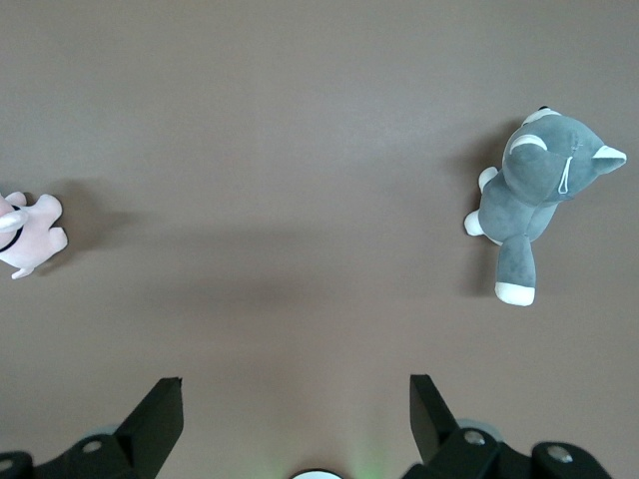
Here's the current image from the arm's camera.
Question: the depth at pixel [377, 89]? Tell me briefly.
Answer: The camera sees pixel [377, 89] at a depth of 59.7 centimetres.

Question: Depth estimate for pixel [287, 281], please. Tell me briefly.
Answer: The depth at pixel [287, 281] is 65.5 centimetres.

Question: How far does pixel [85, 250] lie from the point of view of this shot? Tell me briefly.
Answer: Pixel [85, 250] has a depth from the camera of 65.2 centimetres.

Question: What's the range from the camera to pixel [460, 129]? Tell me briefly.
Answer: The z-distance from the camera to pixel [460, 129] is 60.5 centimetres.

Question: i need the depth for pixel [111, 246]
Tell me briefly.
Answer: The image puts pixel [111, 246] at a depth of 65.0 centimetres.

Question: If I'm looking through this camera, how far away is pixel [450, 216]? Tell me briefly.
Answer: The camera is separated from pixel [450, 216] by 63.0 centimetres.

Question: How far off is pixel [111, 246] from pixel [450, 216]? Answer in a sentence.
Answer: The actual distance between pixel [450, 216] and pixel [111, 246] is close to 56.9 centimetres.

